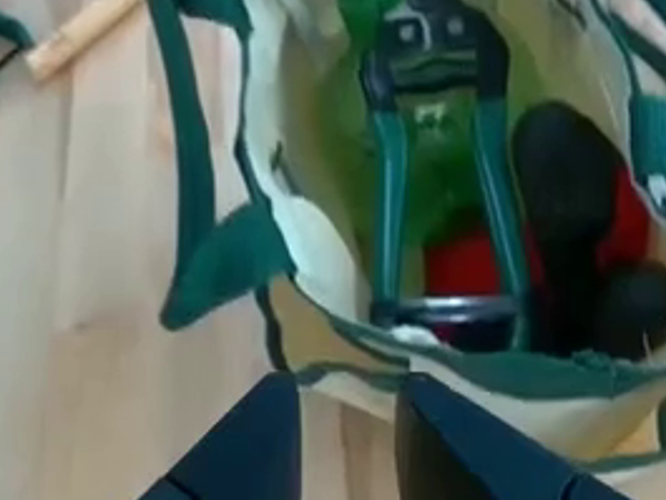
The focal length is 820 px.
The range from the camera to the spot at pixel (428, 74) is 0.263 metres.
Depth-wise, the spot at pixel (179, 335) exceeds the spot at pixel (634, 277) by 0.155 metres.
Measured in 3D, the distance from the black pruner @ (428, 69) to the spot at pixel (428, 74) is 0.002 metres.
The depth gap between the spot at pixel (627, 400) and the farther black pruner @ (428, 69) is 0.064 metres.
